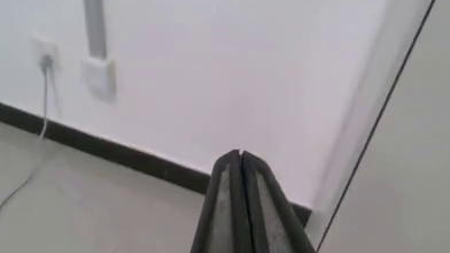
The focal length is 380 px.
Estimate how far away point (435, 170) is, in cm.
37.5
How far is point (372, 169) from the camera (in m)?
0.40
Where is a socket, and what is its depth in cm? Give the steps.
Position in the image: (98, 67)
Endpoints: (85, 79), (114, 79)
Apparent size = 114 − 85 = 29 px
True size ≈ 6.1 cm
Distance = focal length × true size / apparent size = 380 × 6.1 / 29 = 79.9 cm
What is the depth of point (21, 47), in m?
0.82
